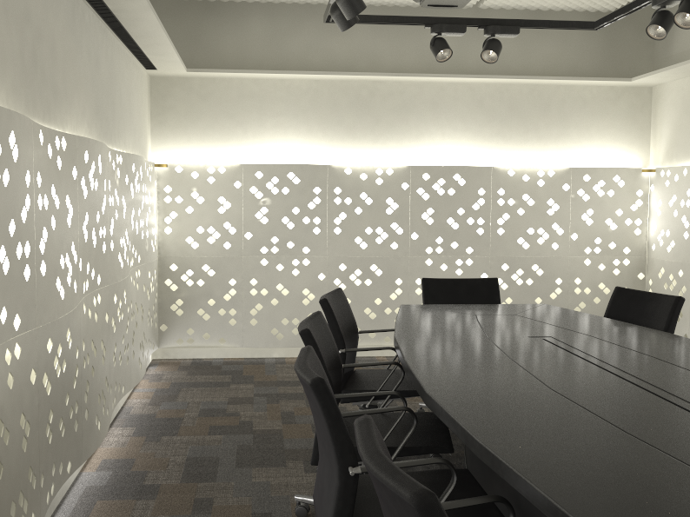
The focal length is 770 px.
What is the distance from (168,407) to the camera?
4275 millimetres

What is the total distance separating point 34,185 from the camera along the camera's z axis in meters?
2.39

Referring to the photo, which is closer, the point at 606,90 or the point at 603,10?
the point at 603,10

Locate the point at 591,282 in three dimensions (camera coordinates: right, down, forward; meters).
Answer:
(1.82, 0.18, 5.75)

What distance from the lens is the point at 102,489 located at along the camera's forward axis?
3078 mm

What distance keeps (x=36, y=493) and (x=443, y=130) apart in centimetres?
405

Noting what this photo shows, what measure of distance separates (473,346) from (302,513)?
874mm

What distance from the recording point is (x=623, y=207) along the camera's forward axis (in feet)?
18.8

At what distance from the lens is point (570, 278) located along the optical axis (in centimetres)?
572

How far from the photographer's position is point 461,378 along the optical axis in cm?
224

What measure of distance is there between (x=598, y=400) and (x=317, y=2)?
3920 millimetres

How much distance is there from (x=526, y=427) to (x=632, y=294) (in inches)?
84.6

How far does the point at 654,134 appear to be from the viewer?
228 inches

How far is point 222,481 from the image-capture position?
10.4ft

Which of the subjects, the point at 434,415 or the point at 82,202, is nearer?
the point at 434,415

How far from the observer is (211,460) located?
3432 mm

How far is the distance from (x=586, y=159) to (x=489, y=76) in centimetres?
102

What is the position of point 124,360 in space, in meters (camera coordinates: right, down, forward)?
(-1.17, 0.54, 4.07)

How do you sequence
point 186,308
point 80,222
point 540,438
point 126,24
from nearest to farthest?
1. point 540,438
2. point 80,222
3. point 126,24
4. point 186,308

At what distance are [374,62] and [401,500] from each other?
15.6 ft

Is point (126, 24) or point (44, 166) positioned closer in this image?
point (44, 166)

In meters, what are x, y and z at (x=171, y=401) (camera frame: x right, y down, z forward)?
(-1.00, 0.82, 4.42)

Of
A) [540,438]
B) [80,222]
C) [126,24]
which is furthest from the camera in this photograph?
[126,24]
